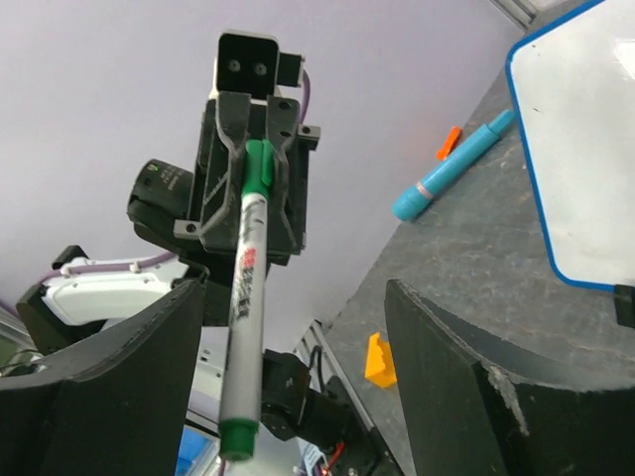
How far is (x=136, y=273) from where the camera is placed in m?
0.425

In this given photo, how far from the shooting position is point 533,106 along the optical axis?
36.0cm

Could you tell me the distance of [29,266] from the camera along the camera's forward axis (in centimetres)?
73.3

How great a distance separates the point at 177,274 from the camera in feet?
1.328

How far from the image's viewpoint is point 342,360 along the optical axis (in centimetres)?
68.9

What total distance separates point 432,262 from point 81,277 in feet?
1.493

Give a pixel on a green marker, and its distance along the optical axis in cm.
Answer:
[245,288], 13.3 cm

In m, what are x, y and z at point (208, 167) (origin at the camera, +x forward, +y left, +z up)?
(0.258, 0.066, 0.043)

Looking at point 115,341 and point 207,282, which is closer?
point 115,341

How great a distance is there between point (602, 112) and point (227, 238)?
275 mm

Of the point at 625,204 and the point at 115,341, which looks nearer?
the point at 115,341

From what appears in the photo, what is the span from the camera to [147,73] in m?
0.713

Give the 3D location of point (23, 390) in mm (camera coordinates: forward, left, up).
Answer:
(50, 36, -19)

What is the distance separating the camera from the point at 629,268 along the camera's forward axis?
0.324 m

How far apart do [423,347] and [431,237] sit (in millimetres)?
584

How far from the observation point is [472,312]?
19.48 inches

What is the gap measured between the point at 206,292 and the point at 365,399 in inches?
12.40

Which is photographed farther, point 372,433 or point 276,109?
point 372,433
